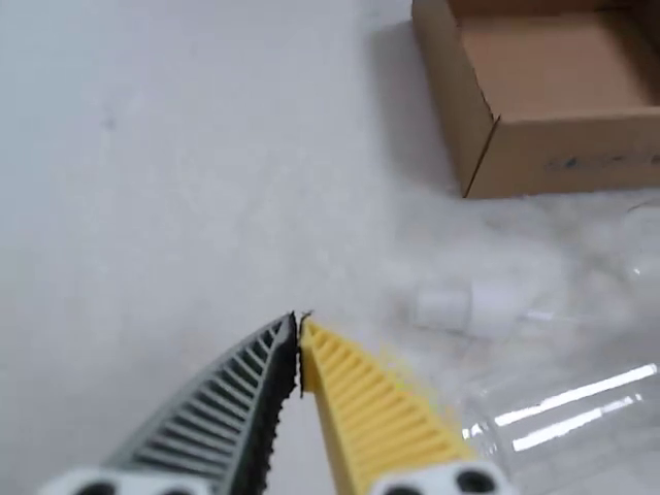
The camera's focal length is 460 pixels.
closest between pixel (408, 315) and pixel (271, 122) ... pixel (408, 315)
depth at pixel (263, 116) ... 10.5 inches
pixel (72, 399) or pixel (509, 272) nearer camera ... pixel (72, 399)
